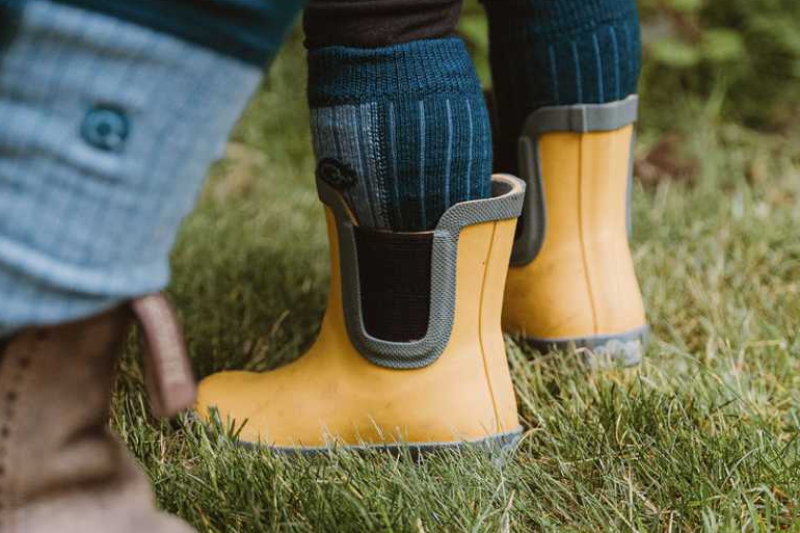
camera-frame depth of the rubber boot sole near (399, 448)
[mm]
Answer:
860 millimeters
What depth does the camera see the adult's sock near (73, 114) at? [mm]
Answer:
601 millimeters
